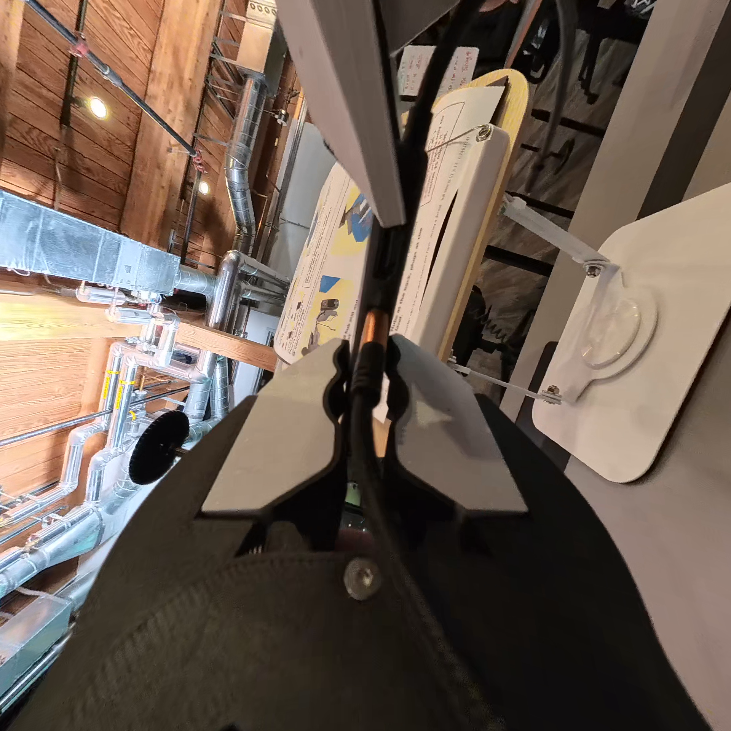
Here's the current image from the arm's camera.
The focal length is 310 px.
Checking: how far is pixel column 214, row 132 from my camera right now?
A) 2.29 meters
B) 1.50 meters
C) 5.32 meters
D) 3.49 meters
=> D)
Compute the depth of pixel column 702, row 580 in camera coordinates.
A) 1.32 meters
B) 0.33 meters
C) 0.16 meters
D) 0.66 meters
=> C)
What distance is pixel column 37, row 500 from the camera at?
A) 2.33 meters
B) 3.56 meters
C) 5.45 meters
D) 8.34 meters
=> A)
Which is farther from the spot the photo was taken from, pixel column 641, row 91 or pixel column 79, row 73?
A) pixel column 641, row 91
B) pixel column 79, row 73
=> B)
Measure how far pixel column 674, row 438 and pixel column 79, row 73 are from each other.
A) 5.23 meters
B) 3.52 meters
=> B)
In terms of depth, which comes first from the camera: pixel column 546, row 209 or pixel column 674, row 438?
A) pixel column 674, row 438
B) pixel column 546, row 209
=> A)
